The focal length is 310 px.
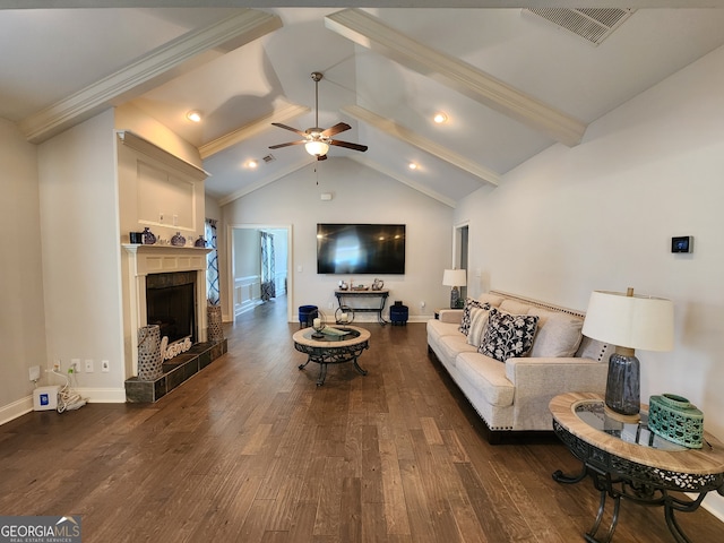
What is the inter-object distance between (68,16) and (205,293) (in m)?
3.11

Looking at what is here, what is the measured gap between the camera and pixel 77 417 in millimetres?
2764

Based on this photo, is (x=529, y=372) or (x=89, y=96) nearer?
(x=529, y=372)

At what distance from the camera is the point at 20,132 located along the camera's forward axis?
279cm

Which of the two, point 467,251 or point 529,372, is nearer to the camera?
point 529,372

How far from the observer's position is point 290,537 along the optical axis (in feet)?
5.21

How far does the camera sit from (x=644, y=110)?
2.16 metres

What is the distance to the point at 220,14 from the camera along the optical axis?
2.53 m

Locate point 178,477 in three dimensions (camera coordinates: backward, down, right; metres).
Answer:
(-2.01, 1.32, -1.17)

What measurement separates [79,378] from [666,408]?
450 centimetres

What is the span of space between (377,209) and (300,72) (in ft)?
11.3

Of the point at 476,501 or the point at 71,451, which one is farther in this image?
the point at 71,451

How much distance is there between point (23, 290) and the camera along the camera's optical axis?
2.79 meters

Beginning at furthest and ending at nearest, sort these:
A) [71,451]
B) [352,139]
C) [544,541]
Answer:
[352,139] > [71,451] > [544,541]

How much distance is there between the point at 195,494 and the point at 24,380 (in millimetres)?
2287

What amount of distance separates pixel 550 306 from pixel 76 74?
4730 millimetres

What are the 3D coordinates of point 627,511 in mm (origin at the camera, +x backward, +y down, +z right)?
(-1766, 1348, 1487)

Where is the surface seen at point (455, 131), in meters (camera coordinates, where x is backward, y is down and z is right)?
(-3.83, -1.70, 1.14)

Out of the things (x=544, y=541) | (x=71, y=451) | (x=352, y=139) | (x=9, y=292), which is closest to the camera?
(x=544, y=541)

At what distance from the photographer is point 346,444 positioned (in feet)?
7.80

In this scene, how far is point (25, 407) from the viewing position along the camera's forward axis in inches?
111

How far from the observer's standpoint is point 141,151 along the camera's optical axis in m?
3.23

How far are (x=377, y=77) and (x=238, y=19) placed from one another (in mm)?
1470
